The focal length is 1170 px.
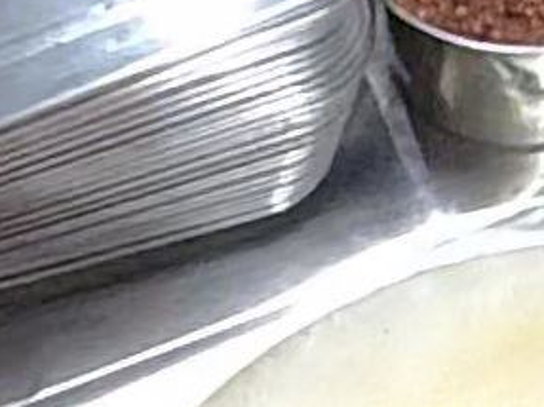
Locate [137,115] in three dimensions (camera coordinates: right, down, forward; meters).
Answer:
(-0.054, -0.036, 0.477)

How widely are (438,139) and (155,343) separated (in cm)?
17.2

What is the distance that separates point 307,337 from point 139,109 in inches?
4.55

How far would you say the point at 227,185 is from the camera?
0.53m

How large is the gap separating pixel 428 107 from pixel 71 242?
0.18 meters

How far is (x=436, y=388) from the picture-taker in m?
0.48

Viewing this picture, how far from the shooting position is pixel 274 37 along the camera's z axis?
0.47m

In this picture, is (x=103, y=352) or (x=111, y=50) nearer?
(x=111, y=50)

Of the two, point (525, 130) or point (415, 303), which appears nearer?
point (415, 303)

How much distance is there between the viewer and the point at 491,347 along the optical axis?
1.572 ft

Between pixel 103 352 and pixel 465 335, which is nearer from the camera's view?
pixel 465 335

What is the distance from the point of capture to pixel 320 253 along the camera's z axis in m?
0.58

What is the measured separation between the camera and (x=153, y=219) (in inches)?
21.18

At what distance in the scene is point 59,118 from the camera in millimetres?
464

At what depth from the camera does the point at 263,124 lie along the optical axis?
0.50 metres

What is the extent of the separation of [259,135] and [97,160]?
0.227 ft

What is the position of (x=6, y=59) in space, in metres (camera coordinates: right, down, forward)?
(-0.108, -0.059, 0.487)

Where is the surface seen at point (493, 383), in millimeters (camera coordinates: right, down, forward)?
(90, 73, 474)

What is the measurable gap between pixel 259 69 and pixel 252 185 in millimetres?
73

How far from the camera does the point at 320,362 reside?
0.48m

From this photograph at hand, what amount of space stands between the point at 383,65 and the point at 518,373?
0.18m
